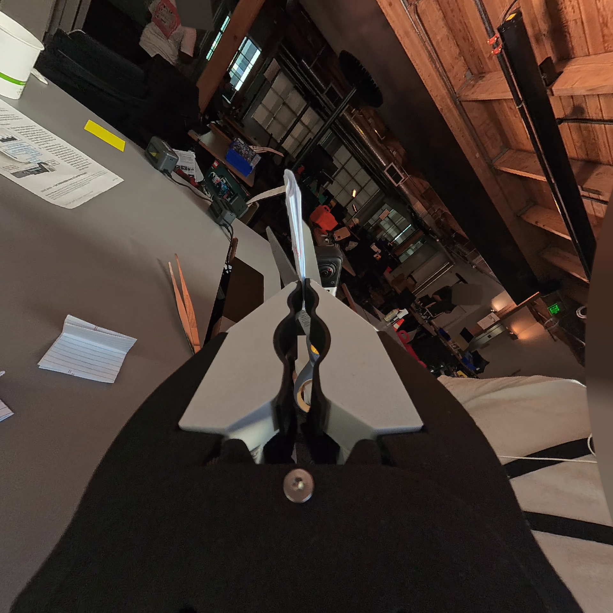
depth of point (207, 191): 1.75 metres
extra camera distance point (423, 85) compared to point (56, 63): 1.79 metres
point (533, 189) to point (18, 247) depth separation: 3.95 metres
